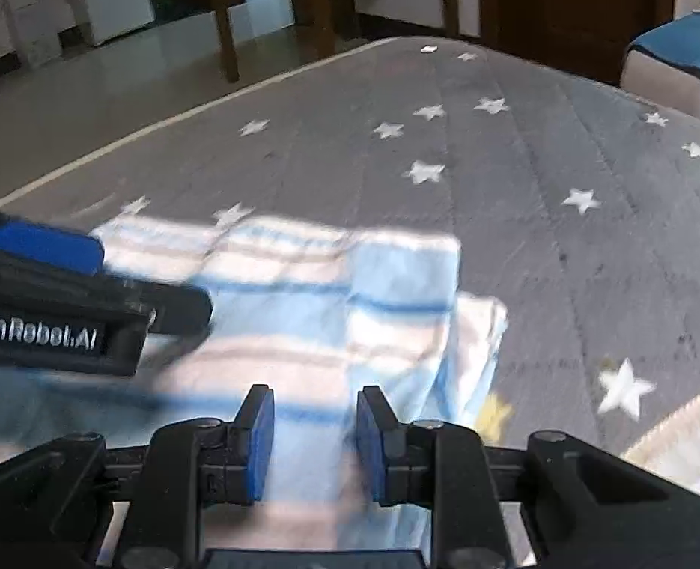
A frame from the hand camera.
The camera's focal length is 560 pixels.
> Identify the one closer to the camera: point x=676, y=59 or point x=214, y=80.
Point x=676, y=59
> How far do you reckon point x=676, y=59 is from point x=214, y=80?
~216.6 cm
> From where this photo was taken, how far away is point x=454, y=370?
~18.8 cm
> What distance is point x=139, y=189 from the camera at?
~36.4 cm
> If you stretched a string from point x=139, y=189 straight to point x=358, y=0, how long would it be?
~256.5 cm
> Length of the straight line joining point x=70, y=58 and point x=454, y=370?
~410.2 cm
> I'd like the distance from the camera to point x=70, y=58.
~336.3 cm
